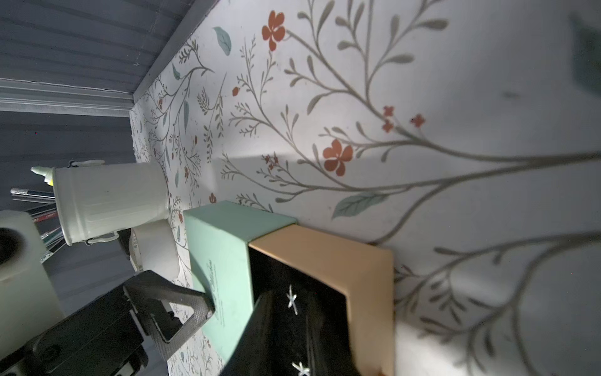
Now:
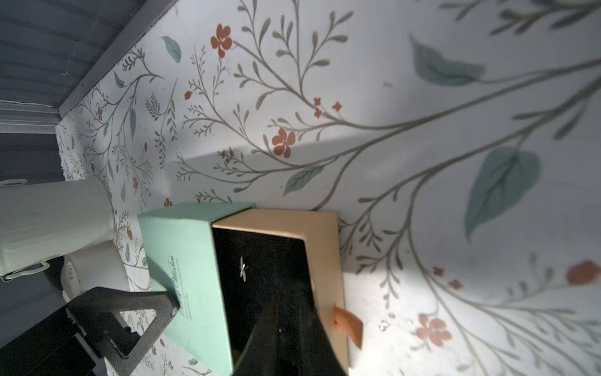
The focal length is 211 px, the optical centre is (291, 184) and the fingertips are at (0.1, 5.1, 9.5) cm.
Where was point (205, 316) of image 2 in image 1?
[237, 330]
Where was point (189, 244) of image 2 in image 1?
[226, 256]
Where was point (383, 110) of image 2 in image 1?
[497, 134]
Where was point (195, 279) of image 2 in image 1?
[230, 291]
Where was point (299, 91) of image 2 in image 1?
[364, 95]
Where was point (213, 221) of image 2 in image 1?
[250, 240]
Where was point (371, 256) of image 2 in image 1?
[444, 323]
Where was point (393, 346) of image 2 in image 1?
out of view
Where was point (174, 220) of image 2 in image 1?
[213, 228]
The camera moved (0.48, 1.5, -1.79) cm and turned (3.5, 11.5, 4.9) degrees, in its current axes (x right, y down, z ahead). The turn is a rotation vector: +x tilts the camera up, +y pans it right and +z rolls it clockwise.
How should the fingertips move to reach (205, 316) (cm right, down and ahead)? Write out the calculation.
Same point in image 1: (237, 330)
Lens distortion: small
With the camera's turn undone = (237, 330) rotated by (-3.5, -11.5, -4.9) degrees = (200, 368)
Disparity in y = 368 - 316 = 52 px
Pixels from centre = 368 - 184 = 184 px
Depth = (focal length * move down - pixels from centre * move ahead) / disparity = (211 * 1.5 - 184 * (-1.79)) / 52 = (316.5 - (-329.36)) / 52 = 645.86 / 52 = 12.4 cm
Right of the camera ~ -5.1 cm
Down from the camera ~ 7.2 cm
Offset = (right, down, depth) - fingertips = (-5.1, 7.2, 12.4) - (0.1, 5.1, 9.5) = (-5.2, 2.1, 2.9) cm
Between the fingers? no
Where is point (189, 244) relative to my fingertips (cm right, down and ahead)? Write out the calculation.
Same point in image 1: (226, 256)
Lens distortion: small
With the camera's turn undone = (226, 256) rotated by (-3.5, -11.5, -4.9) degrees = (182, 286)
Disparity in y = 286 - 244 = 42 px
Pixels from centre = 286 - 184 = 102 px
Depth = (focal length * move down - pixels from centre * move ahead) / disparity = (211 * 1.5 - 102 * (-1.79)) / 42 = (316.5 - (-182.58)) / 42 = 499.08 / 42 = 11.9 cm
Right of the camera ~ -5.7 cm
Down from the camera ~ 3.2 cm
Offset = (right, down, depth) - fingertips = (-5.7, 3.2, 11.9) - (0.1, 5.1, 9.5) = (-5.8, -1.9, 2.4) cm
Between the fingers? no
